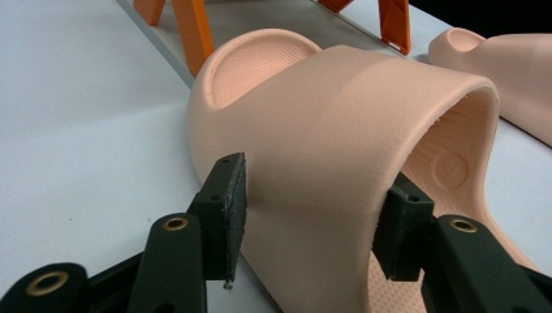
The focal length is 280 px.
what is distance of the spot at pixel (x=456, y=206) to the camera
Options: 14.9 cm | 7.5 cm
14.9 cm

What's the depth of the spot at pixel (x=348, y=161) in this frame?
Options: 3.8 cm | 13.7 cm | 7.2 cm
7.2 cm

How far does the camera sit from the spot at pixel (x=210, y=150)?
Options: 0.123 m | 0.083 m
0.123 m

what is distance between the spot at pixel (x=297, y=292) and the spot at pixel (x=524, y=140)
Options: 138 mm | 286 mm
286 mm

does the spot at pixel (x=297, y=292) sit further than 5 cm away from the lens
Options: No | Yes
Yes

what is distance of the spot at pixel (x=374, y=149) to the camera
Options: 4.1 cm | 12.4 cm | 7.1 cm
7.1 cm

